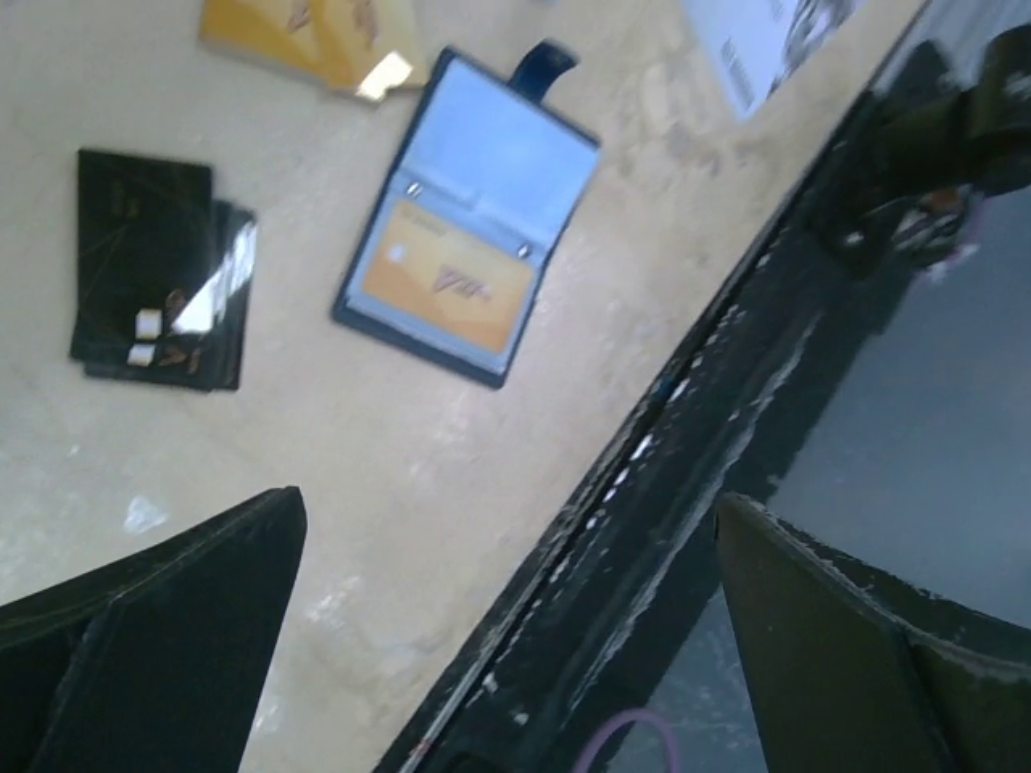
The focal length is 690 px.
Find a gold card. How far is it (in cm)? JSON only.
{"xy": [440, 274], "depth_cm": 36.8}
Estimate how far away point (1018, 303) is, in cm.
60.6
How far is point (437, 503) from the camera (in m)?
0.39
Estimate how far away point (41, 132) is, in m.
0.30
